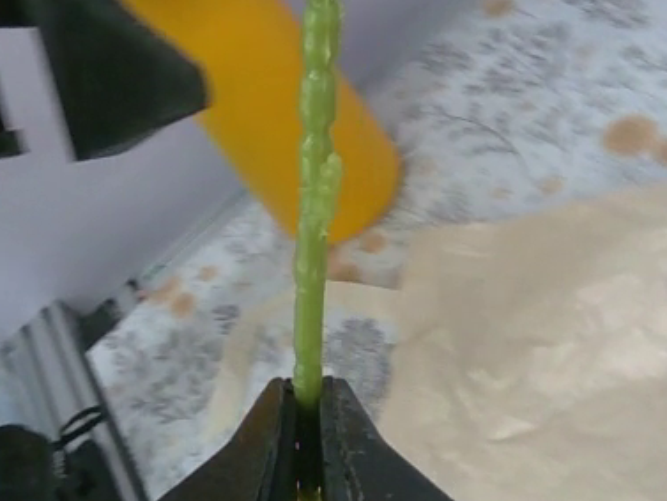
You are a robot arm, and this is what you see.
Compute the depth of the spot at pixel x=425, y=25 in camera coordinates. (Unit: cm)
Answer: Maybe 77.9 centimeters.
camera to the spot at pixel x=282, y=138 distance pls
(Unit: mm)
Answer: Around 573 millimeters.
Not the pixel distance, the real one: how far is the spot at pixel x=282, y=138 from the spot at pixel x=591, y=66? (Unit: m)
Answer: My estimate is 0.266 meters.
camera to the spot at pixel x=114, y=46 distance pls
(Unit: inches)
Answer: 9.5 inches.
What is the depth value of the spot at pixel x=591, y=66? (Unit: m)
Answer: The depth is 0.639 meters.
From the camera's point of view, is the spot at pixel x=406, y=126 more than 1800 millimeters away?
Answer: Nope.
